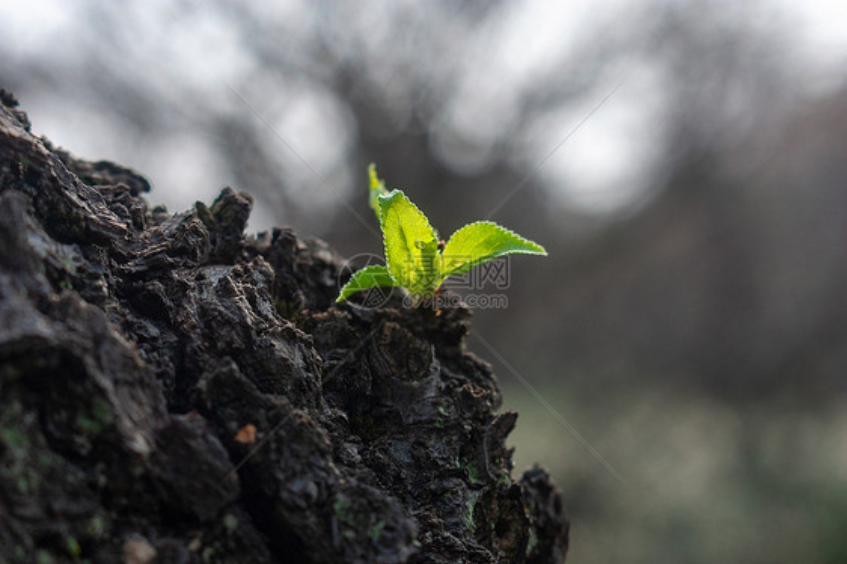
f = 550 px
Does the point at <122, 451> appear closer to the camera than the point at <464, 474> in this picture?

Yes.

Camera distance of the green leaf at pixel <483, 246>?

It's about 106 mm away.

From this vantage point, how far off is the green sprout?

It's 105 mm away.

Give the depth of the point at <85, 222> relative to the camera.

I'd estimate 87 mm.

